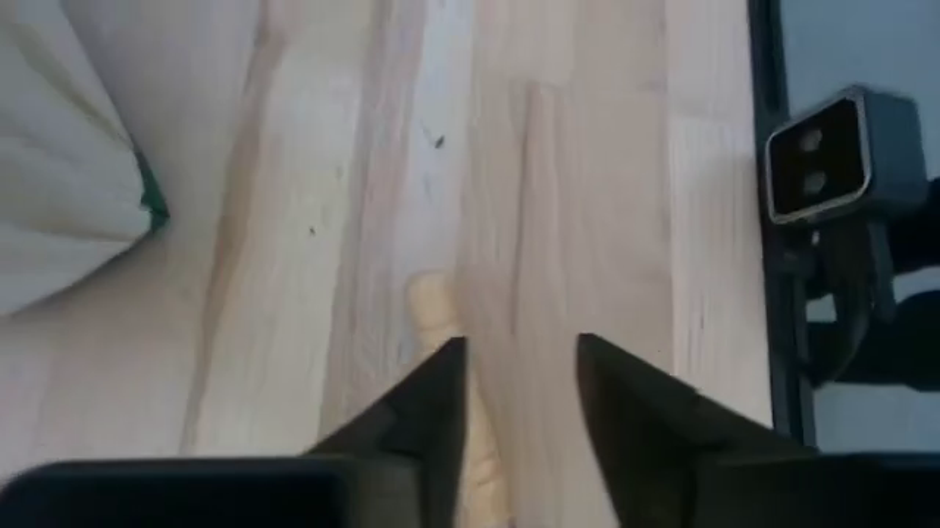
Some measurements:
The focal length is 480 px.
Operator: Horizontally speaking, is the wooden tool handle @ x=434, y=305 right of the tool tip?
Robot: No
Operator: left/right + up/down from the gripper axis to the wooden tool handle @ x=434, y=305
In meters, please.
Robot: Left by 0.026 m and down by 0.022 m
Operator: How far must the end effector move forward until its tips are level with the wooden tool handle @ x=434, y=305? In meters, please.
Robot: 0.074 m
